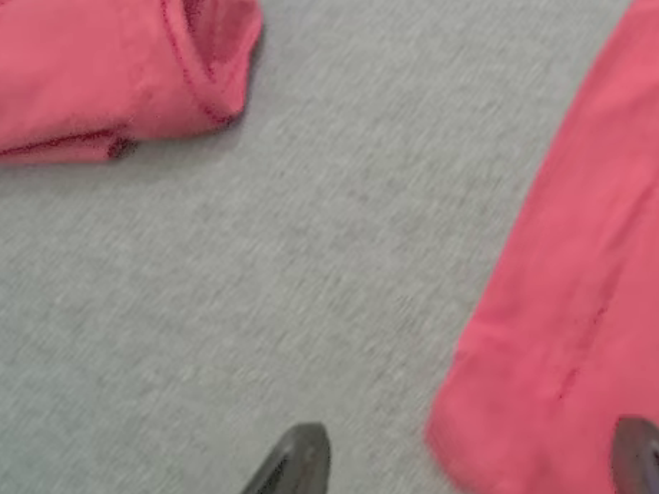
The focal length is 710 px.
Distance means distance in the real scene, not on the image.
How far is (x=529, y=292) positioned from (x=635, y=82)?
3.8 cm

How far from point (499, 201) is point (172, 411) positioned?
93mm

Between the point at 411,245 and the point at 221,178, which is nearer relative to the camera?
the point at 411,245

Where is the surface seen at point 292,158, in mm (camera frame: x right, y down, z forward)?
(-10, -24, 212)

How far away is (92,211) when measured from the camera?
0.240m

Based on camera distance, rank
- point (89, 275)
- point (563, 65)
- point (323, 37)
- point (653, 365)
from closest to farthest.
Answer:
point (653, 365) → point (563, 65) → point (89, 275) → point (323, 37)

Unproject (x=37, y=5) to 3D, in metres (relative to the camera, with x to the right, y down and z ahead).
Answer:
(-0.095, -0.078, 0.272)

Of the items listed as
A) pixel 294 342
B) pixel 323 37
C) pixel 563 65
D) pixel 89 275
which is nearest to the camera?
pixel 294 342

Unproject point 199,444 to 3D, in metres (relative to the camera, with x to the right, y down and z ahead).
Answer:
(-0.030, 0.045, 0.164)

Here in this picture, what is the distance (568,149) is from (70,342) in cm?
14.9

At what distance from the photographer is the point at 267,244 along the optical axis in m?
0.194

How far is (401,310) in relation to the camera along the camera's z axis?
16.0cm

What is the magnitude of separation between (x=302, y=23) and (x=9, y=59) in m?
0.094

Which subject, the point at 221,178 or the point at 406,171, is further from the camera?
the point at 221,178

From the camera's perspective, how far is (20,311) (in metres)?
0.225

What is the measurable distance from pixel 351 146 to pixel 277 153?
0.080ft

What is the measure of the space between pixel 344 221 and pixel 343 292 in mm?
23

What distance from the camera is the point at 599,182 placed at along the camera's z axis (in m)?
0.108

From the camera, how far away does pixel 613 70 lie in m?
0.116

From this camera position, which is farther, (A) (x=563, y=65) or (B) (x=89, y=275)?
(B) (x=89, y=275)

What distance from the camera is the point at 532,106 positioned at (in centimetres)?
18.4

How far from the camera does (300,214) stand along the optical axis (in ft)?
0.643

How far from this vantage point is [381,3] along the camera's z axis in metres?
0.247
